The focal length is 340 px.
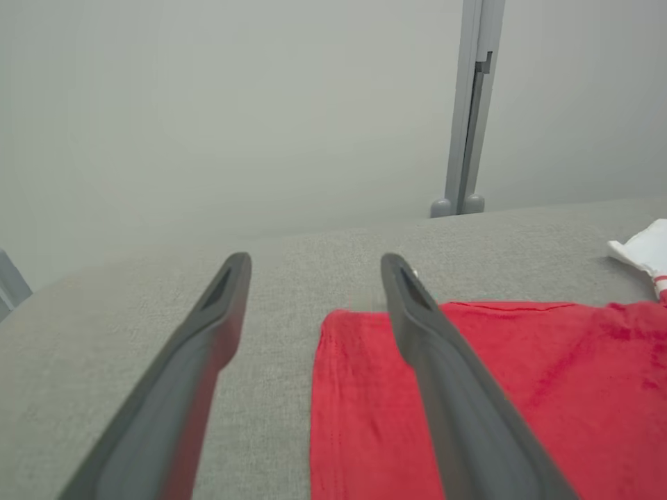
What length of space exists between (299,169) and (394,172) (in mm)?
184

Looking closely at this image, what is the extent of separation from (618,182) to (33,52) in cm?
112.0

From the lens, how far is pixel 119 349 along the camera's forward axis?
265mm

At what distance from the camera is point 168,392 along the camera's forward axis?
0.203 ft

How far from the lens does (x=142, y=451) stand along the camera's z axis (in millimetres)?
54

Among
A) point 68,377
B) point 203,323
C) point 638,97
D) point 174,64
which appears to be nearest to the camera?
point 203,323

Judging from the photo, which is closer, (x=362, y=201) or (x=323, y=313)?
(x=323, y=313)

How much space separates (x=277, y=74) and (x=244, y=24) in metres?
0.087

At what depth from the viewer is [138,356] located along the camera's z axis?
0.256m

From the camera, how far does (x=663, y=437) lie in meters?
0.164

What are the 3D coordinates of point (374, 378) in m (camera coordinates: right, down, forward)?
(0.025, 0.077, 0.208)

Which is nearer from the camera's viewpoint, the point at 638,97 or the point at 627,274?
the point at 627,274

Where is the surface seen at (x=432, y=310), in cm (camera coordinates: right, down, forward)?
(2.4, 1.4, 8.2)

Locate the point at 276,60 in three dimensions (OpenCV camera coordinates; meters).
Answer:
(-0.093, -0.312, 0.540)

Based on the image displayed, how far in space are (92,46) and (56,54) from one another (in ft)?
0.212

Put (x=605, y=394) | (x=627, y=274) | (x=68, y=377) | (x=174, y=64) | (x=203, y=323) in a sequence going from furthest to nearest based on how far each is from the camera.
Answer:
(x=174, y=64), (x=627, y=274), (x=68, y=377), (x=605, y=394), (x=203, y=323)

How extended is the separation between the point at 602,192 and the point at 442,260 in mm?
625

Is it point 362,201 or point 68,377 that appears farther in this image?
point 362,201

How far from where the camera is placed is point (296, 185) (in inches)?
26.09

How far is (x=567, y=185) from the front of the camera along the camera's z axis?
701 mm

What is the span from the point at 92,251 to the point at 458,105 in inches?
32.03

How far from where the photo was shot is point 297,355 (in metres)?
0.241

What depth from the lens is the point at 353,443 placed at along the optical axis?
18.3cm
